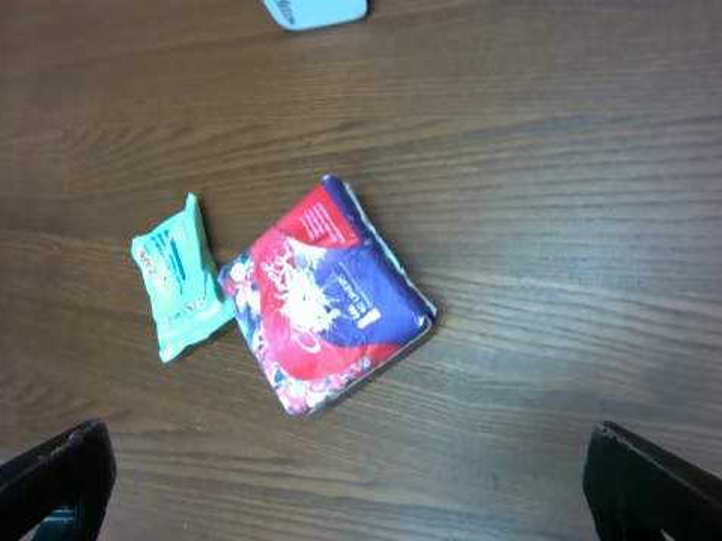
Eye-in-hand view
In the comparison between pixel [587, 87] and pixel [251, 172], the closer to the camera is pixel [587, 87].
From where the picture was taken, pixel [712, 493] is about 66 mm away.
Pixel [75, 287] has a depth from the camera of 508 mm.
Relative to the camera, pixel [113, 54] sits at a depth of 539 mm.
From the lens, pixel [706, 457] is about 299 mm away.
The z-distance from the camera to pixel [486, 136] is 373 mm.
